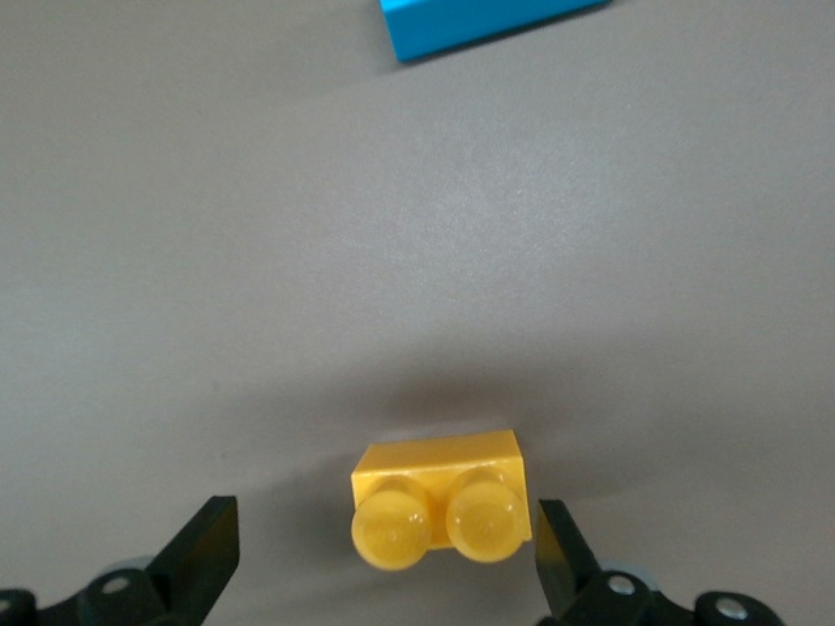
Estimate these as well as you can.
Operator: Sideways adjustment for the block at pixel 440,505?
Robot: Right by 1.7 centimeters.
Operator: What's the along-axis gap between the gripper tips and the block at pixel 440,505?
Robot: 1.2 centimeters.
